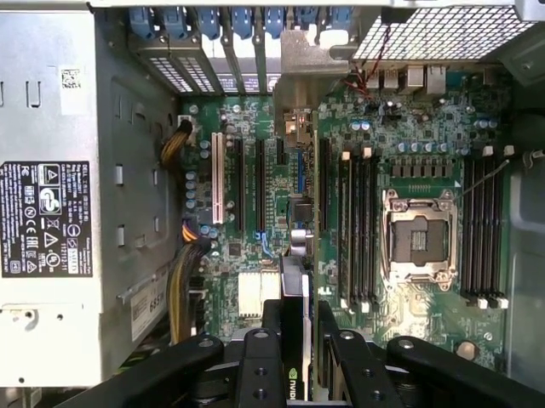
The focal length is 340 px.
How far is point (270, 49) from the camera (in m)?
0.224
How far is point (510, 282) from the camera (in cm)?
32.9
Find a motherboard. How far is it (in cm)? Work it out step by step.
Position in the image: (413, 233)
Endpoints: (182, 217), (504, 221)
Span in the image = sqrt((504 - 182)^2 + (221 - 217)^2) = 322 px
Real span ≈ 31.5 cm
Distance from the camera = focal length * real span / span in the image = 340 * 31.5 / 322 = 33.3 cm
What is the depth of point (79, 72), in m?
0.180
